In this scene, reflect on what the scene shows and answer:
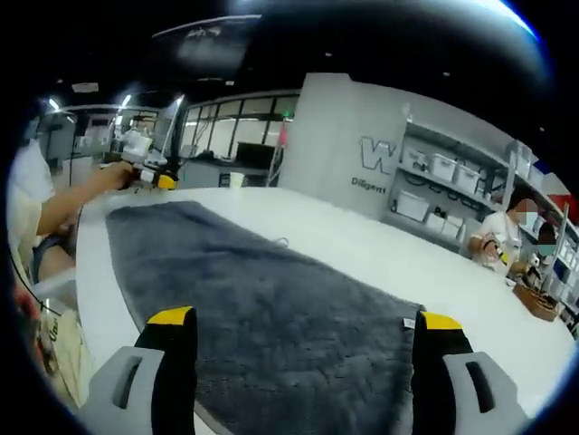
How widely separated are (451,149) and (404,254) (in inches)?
92.14

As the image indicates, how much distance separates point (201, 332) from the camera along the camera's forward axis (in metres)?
0.162

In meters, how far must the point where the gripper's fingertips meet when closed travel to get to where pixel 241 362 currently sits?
0.103

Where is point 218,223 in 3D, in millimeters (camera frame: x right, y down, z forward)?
(-201, -7, 442)

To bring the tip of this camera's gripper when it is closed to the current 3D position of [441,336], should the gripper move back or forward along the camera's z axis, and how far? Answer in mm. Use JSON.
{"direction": "back", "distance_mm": 64}

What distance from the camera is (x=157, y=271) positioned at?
21.9cm

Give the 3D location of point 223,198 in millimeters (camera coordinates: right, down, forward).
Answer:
(-299, -111, 706)

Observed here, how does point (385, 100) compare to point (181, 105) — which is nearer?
point (181, 105)

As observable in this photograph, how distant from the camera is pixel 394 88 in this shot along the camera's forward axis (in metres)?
2.064

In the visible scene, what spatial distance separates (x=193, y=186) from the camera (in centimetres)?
231.7

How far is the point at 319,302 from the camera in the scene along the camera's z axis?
0.867 feet

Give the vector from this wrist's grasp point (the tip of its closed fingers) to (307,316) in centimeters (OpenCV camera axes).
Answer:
(-0.2, 6.3, 10.3)

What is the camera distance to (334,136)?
2.592 metres

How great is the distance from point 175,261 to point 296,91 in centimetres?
397.4

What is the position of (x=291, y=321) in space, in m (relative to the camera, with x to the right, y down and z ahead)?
(-0.010, 0.118, 0.216)

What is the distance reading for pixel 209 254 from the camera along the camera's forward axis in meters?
0.308

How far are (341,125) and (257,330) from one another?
9.630ft

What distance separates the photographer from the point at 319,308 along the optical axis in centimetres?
25.1

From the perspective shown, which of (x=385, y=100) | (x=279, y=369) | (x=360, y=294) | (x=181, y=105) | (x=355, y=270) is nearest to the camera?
(x=279, y=369)

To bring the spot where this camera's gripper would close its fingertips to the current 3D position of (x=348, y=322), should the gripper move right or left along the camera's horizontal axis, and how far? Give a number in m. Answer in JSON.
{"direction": "right", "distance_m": 0.056}

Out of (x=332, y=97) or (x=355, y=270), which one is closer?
(x=355, y=270)

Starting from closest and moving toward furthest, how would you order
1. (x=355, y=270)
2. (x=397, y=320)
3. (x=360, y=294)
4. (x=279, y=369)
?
(x=279, y=369) → (x=397, y=320) → (x=360, y=294) → (x=355, y=270)

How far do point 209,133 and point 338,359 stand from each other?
18.468ft

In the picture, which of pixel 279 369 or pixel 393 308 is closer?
pixel 279 369

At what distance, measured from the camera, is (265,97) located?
350.6 cm

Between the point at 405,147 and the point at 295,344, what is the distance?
2766 millimetres

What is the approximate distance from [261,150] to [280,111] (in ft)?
3.258
